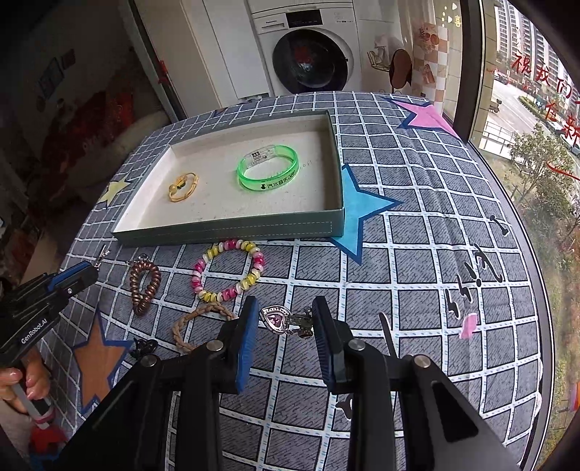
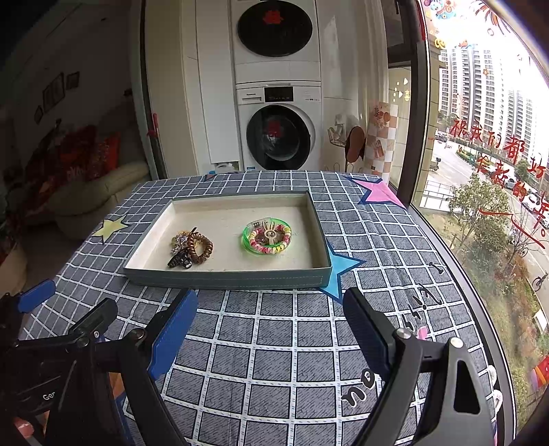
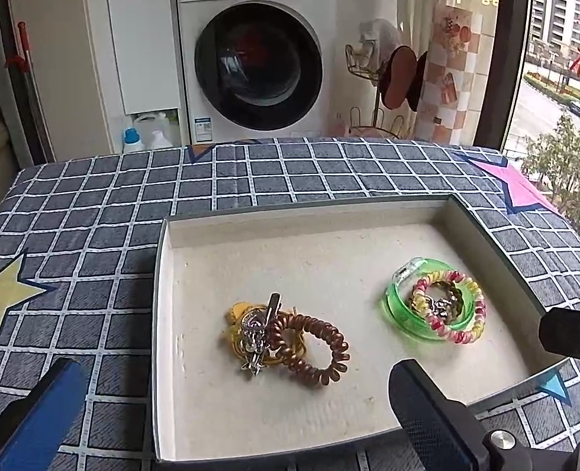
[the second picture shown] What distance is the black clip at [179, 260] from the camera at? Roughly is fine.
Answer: 293 millimeters.
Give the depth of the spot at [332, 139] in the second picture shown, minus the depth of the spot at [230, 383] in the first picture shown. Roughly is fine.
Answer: 1262 millimeters.
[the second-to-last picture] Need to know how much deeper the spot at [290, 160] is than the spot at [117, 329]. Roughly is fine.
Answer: 1156 millimeters.
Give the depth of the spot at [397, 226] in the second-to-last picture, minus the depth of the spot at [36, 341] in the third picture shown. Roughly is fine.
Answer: 124 millimeters.
